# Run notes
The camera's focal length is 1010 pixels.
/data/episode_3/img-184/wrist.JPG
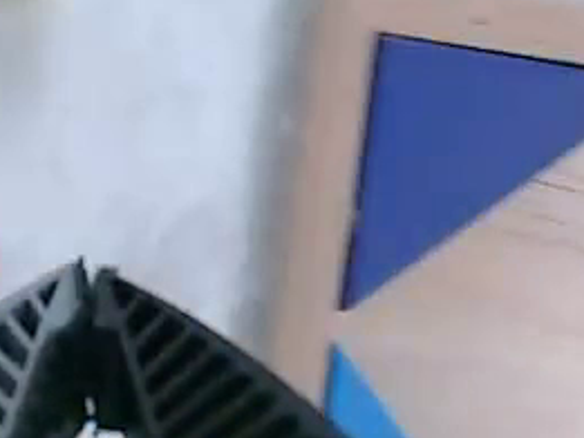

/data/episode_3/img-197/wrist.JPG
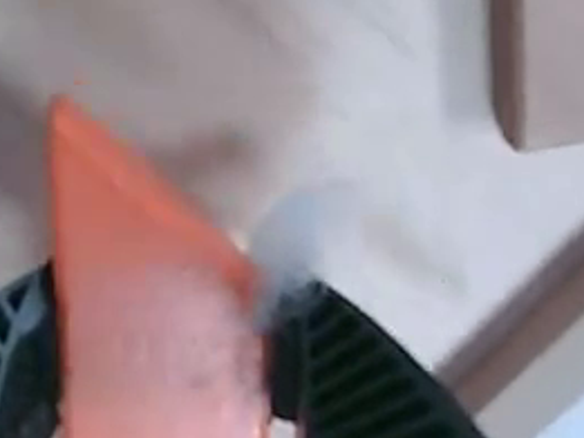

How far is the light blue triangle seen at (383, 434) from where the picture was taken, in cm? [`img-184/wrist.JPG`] 18.9cm.
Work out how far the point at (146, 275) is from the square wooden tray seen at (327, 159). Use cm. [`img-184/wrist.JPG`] 3.9cm.
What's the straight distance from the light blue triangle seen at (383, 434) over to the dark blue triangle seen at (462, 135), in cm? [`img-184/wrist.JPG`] 5.5cm.
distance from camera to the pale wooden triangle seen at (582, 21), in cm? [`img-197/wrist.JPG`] 12.8cm.
